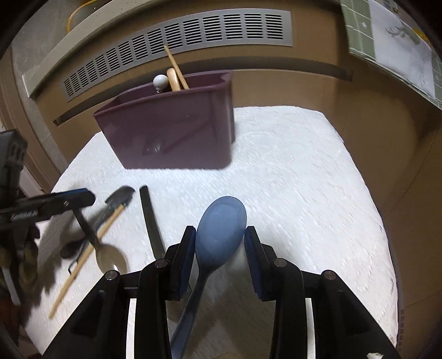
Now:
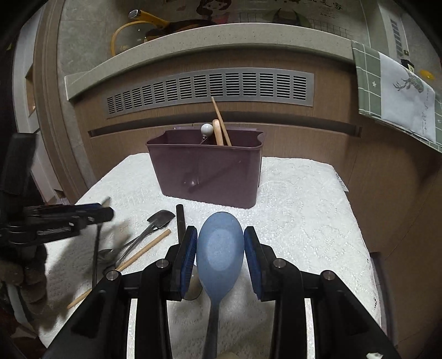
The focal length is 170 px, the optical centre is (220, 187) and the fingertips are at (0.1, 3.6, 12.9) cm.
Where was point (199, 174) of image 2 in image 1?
[160, 137]
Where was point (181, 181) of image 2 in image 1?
[142, 149]
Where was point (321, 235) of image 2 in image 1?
[321, 196]
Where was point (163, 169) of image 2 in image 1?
[118, 139]
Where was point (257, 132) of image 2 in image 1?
[221, 73]
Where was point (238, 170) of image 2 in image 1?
[203, 122]
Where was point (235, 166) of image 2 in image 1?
[198, 118]
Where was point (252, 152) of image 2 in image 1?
[214, 94]
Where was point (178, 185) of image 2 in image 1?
[138, 155]
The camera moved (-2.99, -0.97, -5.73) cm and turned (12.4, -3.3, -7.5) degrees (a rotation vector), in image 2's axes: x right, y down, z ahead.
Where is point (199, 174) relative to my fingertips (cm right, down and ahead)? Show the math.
Match in image 1: (160, 137)
Lens distortion: too large to triangulate
Depth ≈ 25.4 cm
Right of the camera = (x - centre x) * depth / focal length = (199 - 220) * 25.4 / 170 = -3.1 cm
Down from the camera = (y - centre y) * depth / focal length = (174 - 187) * 25.4 / 170 = -1.9 cm
From the fingertips = (right, down, depth) - fingertips = (-3.1, -1.9, 25.4) - (0.1, 3.6, 12.9) = (-3.2, -5.5, 12.5) cm
Would closing now pinch that exact spot? no
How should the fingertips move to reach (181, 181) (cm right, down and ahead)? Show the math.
Match in image 1: (142, 149)
Lens distortion: too large to triangulate
Depth ≈ 27.3 cm
Right of the camera = (x - centre x) * depth / focal length = (181 - 220) * 27.3 / 170 = -6.3 cm
Down from the camera = (y - centre y) * depth / focal length = (181 - 187) * 27.3 / 170 = -1.0 cm
From the fingertips = (right, down, depth) - fingertips = (-6.3, -1.0, 27.3) - (0.1, 3.6, 12.9) = (-6.4, -4.6, 14.4) cm
Would closing now pinch that exact spot? no
